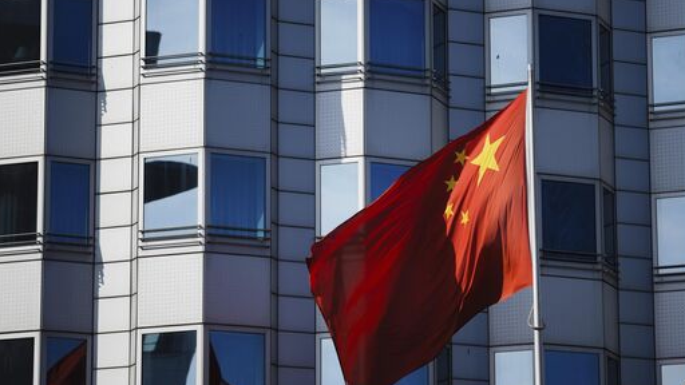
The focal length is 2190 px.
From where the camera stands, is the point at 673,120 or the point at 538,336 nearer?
the point at 538,336

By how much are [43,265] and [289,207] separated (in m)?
5.86

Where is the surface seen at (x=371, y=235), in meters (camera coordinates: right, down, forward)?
(0.54, 0.82, 41.28)

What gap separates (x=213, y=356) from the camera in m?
49.1

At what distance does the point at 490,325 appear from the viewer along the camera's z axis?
51.8 m

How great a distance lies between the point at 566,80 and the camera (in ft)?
175

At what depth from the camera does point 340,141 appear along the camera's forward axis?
51.4 metres

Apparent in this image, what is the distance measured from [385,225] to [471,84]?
12.6 metres

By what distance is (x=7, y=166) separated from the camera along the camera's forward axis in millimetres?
51160

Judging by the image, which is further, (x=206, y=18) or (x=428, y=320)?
(x=206, y=18)

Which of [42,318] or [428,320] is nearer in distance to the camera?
[428,320]

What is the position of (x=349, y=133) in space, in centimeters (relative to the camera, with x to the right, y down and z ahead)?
(17, -140, 5135)

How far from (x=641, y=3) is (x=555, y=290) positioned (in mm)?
8195

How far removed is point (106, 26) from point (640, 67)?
1331 cm

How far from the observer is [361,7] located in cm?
5191

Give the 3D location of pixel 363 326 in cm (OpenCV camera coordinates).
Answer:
(39, 255, 4152)

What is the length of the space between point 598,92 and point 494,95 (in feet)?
8.51

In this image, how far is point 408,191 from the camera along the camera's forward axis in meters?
41.3

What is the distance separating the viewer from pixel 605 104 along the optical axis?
176ft

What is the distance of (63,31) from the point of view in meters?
52.0

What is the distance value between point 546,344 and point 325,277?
10.2 meters
